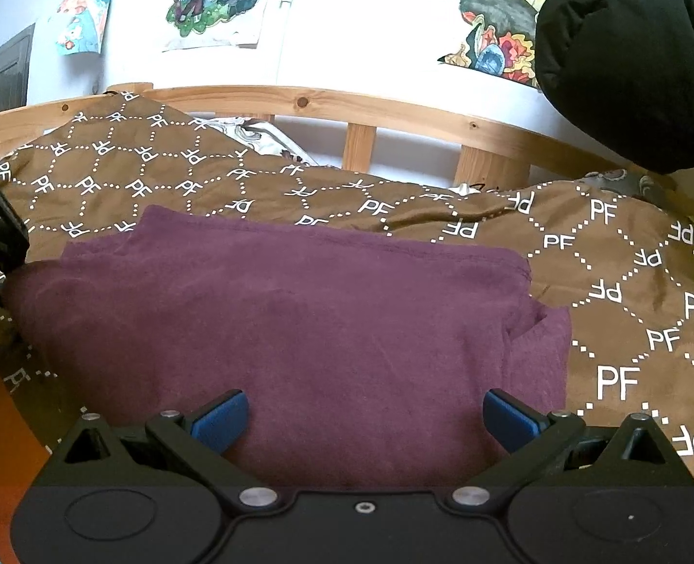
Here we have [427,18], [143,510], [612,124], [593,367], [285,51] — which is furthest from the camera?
[285,51]

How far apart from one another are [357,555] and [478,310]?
21.7 cm

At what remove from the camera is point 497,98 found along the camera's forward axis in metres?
0.53

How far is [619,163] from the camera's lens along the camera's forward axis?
1.598ft

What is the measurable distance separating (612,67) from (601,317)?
24.4 centimetres

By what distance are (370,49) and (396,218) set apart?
399 millimetres

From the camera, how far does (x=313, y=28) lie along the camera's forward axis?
0.55 metres

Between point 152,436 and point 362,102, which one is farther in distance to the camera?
point 362,102

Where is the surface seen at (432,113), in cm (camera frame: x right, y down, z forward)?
(13.2, -26.8, 52.2)

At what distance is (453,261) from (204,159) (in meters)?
0.39

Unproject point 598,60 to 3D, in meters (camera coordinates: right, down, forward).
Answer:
(0.239, -0.223, 0.241)

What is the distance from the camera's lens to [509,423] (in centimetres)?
10.5

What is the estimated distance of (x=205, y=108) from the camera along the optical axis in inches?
23.45

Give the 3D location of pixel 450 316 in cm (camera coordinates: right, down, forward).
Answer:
(7.0, 2.3, 23.9)

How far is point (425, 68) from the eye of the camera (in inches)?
21.48

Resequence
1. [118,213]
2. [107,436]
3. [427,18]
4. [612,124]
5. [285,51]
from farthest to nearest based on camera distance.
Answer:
[285,51] → [427,18] → [118,213] → [612,124] → [107,436]

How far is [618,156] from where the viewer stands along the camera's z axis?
490 millimetres

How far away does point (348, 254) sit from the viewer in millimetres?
311

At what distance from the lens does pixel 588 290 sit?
0.860 feet

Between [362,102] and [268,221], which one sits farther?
[362,102]

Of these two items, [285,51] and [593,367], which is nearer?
[593,367]

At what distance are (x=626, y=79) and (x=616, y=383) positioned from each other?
283 mm

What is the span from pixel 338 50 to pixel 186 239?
0.47m
